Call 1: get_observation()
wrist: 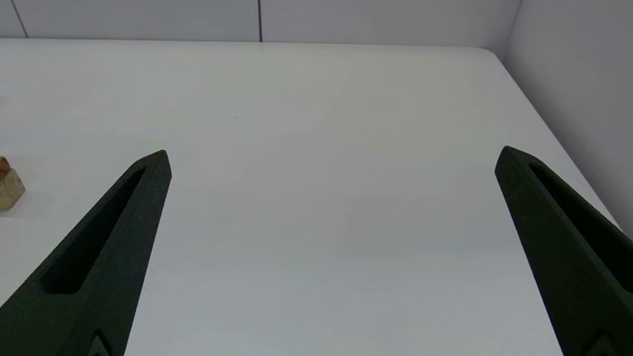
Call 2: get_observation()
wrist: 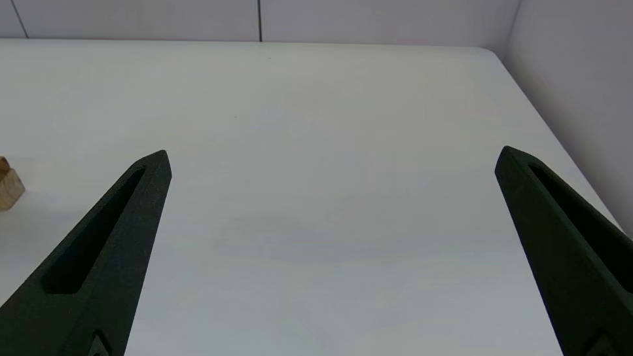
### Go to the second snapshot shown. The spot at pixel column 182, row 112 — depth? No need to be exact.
523 millimeters

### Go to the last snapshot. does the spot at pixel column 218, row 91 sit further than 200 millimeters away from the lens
Yep

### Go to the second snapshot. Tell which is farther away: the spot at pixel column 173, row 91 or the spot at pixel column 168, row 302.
The spot at pixel column 173, row 91

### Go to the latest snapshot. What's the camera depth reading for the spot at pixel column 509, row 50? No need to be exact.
665 millimeters

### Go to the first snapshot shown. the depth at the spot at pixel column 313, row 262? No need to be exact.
352 millimeters

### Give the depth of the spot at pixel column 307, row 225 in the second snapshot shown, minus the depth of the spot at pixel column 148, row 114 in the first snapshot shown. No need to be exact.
-135 millimeters

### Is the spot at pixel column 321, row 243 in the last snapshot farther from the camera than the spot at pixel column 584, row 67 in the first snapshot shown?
Nope

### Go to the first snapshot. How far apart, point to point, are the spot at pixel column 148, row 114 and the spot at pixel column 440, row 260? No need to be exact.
381 millimeters

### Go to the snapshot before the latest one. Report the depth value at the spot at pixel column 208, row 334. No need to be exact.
298 millimeters

